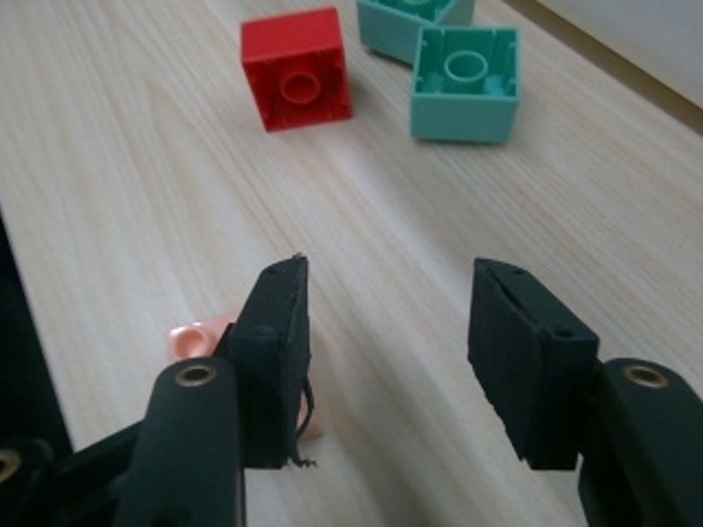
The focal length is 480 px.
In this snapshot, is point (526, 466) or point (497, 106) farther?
point (497, 106)

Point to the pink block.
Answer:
(196, 343)

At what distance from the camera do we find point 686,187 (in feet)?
0.476

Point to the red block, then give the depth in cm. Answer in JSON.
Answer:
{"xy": [297, 66], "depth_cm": 15.1}

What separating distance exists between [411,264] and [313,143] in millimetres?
58

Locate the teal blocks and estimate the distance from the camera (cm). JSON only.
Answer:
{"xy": [466, 82], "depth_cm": 14.5}

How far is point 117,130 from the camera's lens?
0.179m

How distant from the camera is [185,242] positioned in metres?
0.154

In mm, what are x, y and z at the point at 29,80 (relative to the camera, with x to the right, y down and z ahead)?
(-135, -77, 198)

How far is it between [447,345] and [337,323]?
0.102 feet

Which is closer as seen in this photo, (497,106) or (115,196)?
(497,106)

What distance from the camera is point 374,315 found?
0.136 metres

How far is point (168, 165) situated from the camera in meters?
0.169

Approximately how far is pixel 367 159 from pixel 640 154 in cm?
8.7

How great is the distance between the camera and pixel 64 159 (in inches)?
6.90

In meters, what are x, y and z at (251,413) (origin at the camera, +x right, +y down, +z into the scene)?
(-0.015, 0.023, 0.073)

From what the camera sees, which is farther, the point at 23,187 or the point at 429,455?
the point at 23,187

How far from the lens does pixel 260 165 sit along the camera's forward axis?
6.50 inches

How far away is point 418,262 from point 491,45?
7.6 cm

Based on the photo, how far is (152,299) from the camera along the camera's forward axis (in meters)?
0.145
